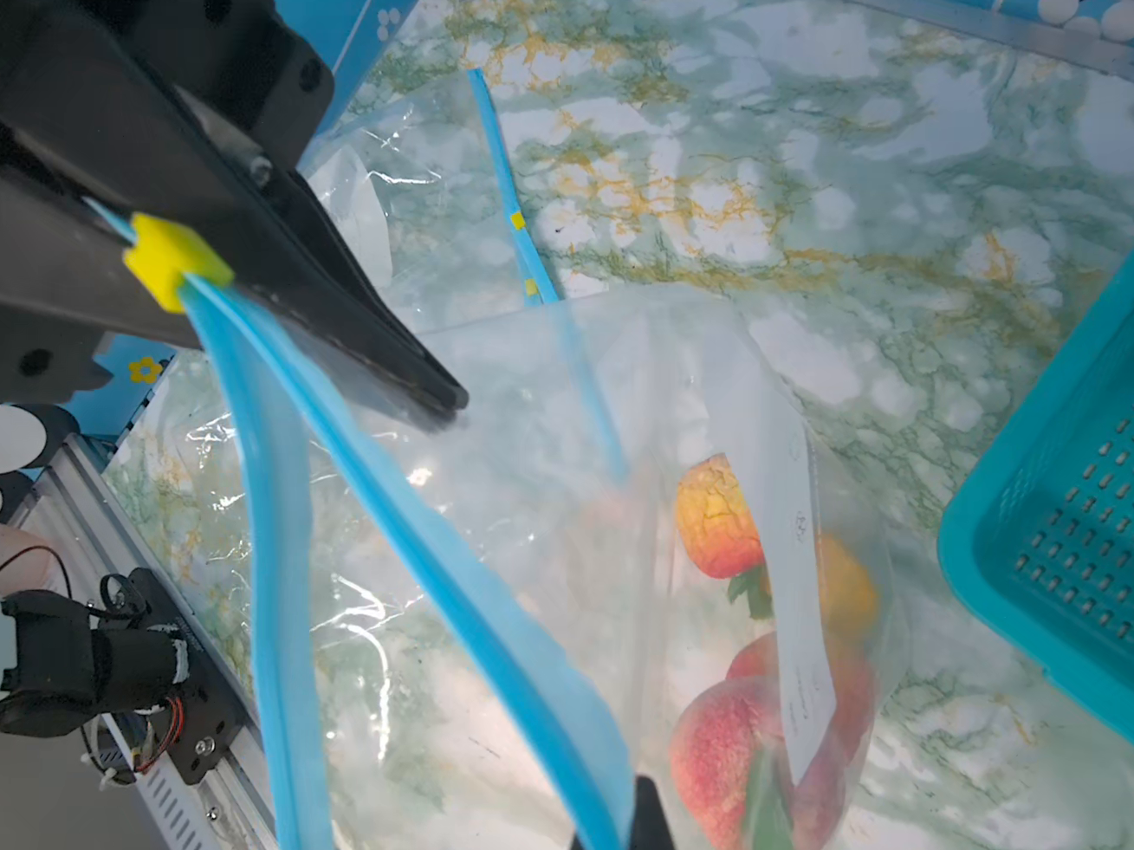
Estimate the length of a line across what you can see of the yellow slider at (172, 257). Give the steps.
Actual span ≈ 1.2 cm
Edge pixels: (142, 283), (198, 235)
Span in the image = sqrt((198 - 142)^2 + (283 - 235)^2) = 74 px
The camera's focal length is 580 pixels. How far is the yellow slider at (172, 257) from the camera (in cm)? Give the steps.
Depth = focal length * actual span / span in the image = 580 * 1.2 / 74 = 9.4 cm
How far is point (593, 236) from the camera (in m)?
0.469
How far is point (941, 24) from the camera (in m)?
0.421
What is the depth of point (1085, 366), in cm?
25.1
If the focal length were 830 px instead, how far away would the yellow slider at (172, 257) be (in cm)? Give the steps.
Depth = focal length * actual span / span in the image = 830 * 1.2 / 74 = 13.5 cm
